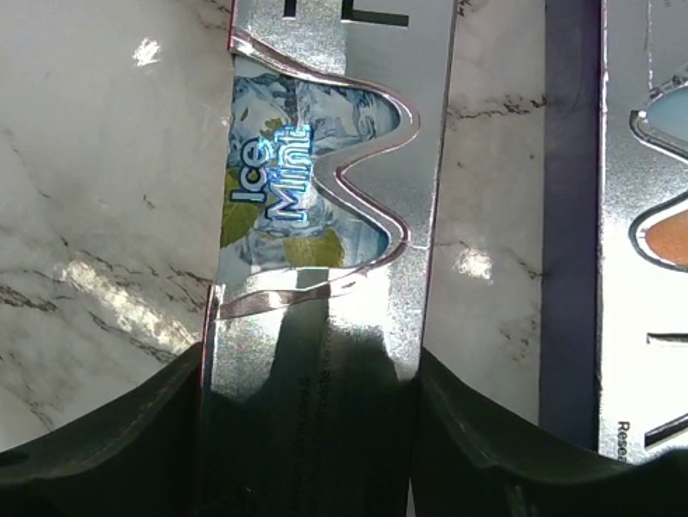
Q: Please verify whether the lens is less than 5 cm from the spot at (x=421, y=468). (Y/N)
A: N
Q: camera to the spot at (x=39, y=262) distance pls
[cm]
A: 15.3 cm
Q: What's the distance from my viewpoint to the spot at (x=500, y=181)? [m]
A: 0.155 m
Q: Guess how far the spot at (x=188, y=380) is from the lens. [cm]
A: 11.7 cm
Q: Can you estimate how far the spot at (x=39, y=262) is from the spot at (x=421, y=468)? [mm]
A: 118 mm
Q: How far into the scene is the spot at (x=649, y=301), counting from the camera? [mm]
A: 113 mm
